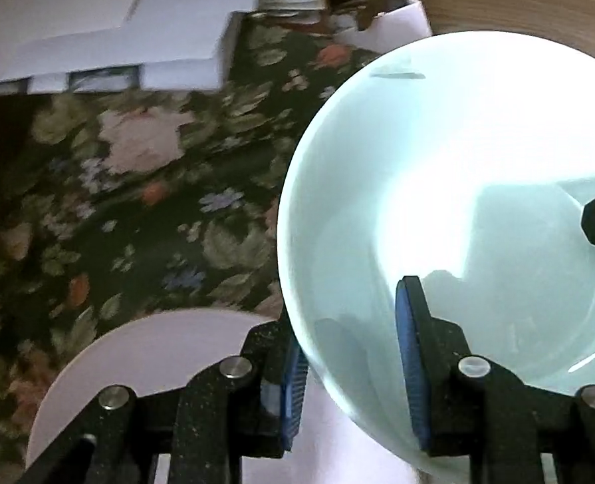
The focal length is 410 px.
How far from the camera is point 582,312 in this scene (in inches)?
4.94

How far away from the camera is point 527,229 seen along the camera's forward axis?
0.139 m

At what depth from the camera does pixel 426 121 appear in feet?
0.455

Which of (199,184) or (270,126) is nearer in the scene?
(270,126)

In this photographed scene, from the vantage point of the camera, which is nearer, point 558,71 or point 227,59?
point 558,71

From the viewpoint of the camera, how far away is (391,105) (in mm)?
131

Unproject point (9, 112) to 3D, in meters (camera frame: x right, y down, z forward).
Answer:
(-0.192, -0.074, 0.208)

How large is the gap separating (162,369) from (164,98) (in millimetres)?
149

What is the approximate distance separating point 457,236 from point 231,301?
0.474ft

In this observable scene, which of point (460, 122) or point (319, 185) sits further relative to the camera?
point (460, 122)

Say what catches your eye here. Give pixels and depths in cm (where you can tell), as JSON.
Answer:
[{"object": "floral tablecloth", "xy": [124, 210], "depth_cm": 27.2}, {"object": "pink plate", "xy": [193, 364]}, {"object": "pale green bowl", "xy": [490, 210], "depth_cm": 14.3}]

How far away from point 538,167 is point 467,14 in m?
0.253

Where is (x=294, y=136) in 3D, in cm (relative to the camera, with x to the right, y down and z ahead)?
(-0.3, -7.9, 30.0)

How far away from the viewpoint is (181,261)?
25.3 cm

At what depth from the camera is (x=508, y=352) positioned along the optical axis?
12.9cm

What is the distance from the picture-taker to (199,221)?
26.7 cm

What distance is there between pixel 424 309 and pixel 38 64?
21.0cm

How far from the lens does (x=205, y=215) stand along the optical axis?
269 millimetres
